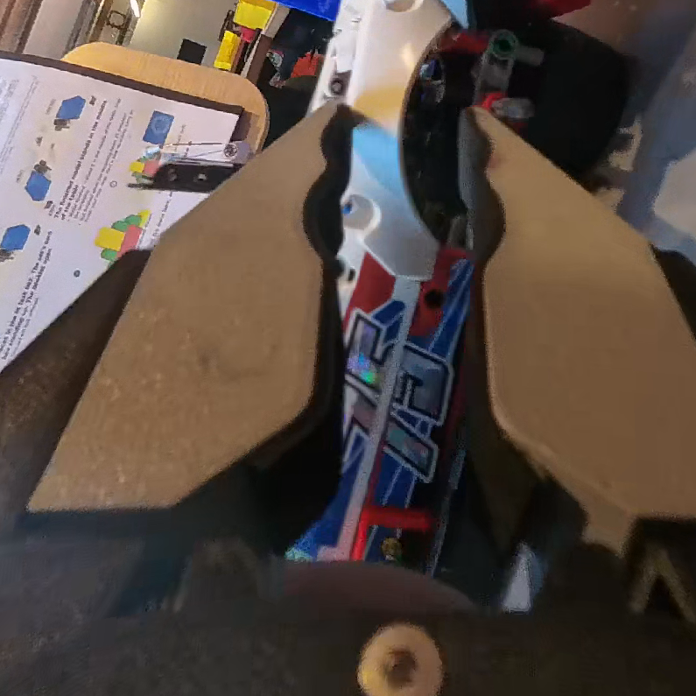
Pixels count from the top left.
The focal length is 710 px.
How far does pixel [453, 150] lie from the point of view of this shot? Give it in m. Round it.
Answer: Looks like 0.16 m.
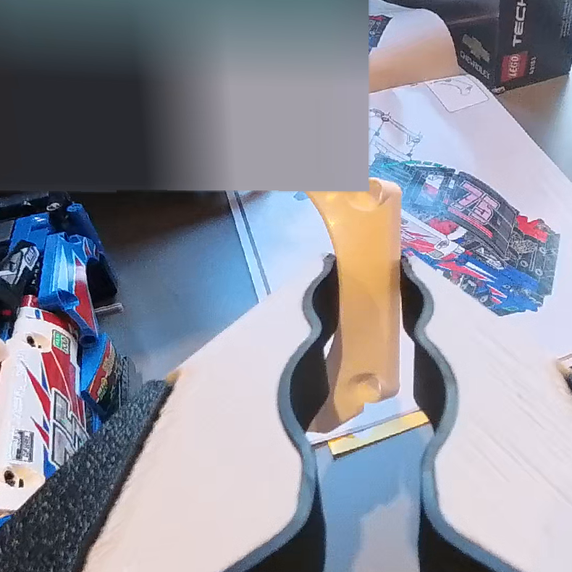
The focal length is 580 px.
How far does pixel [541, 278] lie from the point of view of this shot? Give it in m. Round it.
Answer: Looks like 0.28 m.
